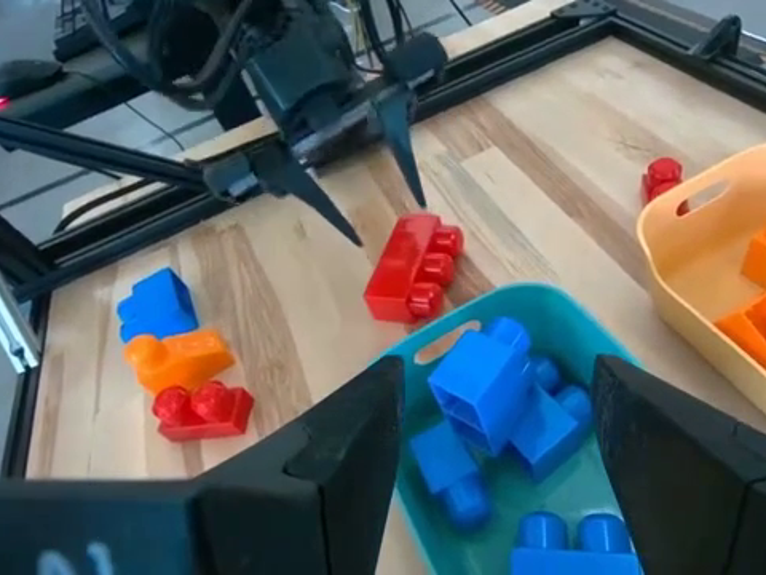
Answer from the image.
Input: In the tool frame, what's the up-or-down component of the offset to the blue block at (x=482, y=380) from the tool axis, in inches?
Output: down: 3.2 inches
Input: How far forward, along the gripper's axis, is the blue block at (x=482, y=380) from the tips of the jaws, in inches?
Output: 5.3 inches
